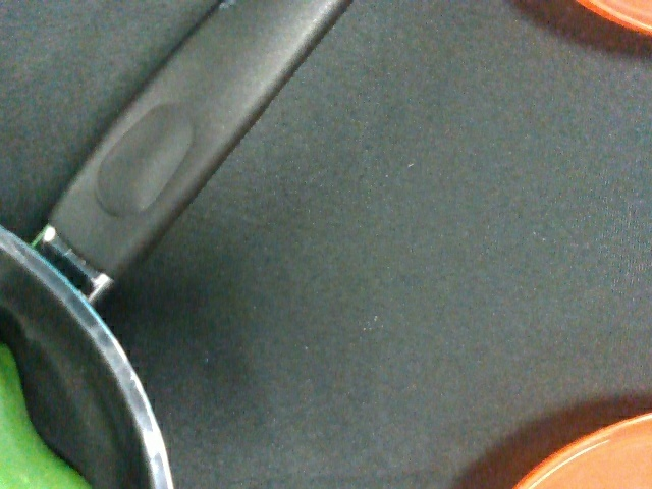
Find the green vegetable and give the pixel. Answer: (x=17, y=440)
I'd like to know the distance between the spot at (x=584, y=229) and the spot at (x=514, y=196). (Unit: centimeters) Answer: 2.7 cm
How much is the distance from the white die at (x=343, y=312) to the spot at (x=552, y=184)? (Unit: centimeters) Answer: no white die in this image
